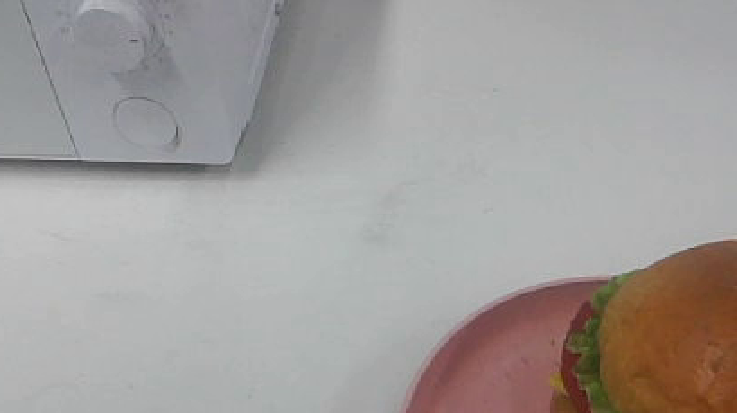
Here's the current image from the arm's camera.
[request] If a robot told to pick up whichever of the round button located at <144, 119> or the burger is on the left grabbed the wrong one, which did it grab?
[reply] the burger
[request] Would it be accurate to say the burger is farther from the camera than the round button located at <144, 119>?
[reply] no
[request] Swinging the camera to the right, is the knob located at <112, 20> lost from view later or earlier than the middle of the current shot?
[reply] earlier
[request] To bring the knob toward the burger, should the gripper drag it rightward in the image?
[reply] yes
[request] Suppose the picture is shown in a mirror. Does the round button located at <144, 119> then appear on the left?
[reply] no
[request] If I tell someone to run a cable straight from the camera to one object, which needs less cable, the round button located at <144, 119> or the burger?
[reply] the burger
